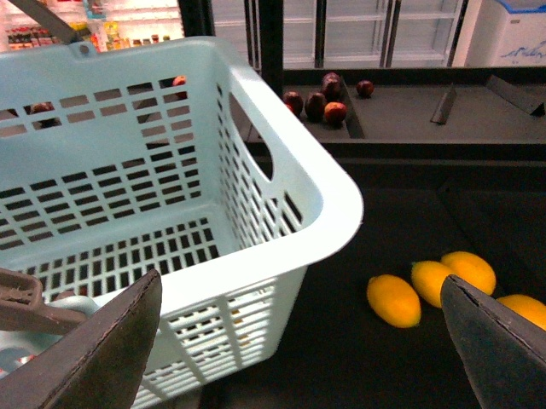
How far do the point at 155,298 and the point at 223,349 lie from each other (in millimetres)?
167

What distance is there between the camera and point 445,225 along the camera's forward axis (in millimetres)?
659

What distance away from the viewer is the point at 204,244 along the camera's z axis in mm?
400

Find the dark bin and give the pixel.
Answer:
(401, 221)

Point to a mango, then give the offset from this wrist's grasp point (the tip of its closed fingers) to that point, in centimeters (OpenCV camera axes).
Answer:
(393, 300), offset (15.9, 10.5, 36.8)

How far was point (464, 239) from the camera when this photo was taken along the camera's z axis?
2.054ft

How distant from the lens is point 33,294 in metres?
0.144

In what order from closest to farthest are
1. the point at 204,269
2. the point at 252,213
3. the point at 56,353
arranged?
the point at 56,353, the point at 204,269, the point at 252,213

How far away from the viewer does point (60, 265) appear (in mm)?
384

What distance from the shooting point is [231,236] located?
15.74 inches

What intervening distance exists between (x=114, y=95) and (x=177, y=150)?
0.083 metres

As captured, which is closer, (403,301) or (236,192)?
(236,192)

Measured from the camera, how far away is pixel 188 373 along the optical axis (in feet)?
0.841

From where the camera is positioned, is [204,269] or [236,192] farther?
[236,192]

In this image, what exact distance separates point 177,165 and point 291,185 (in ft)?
0.713

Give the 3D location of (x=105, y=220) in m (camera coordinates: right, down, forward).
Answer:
(-0.202, 0.014, 0.407)

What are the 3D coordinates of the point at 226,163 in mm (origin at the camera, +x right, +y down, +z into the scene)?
(-49, -48, 359)

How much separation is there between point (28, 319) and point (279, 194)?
0.151m

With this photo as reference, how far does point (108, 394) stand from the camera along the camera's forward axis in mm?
74
